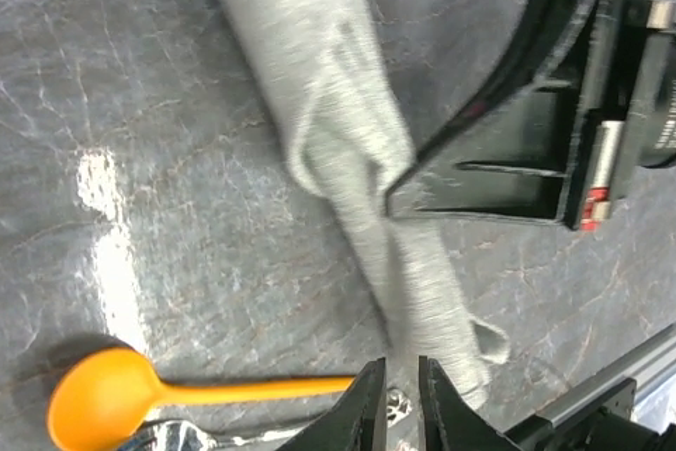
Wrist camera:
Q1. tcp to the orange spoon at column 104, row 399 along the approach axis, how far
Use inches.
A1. 0.8 inches

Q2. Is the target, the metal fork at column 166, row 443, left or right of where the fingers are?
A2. left

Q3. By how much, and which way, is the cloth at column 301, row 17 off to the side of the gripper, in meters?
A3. left: 0.036 meters

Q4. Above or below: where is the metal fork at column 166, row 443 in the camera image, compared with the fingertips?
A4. below

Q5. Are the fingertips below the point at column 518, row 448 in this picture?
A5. no

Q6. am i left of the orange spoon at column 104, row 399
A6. no

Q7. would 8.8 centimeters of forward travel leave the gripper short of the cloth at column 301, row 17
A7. yes

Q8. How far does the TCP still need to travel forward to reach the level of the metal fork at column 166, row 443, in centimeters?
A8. 2.4 centimeters

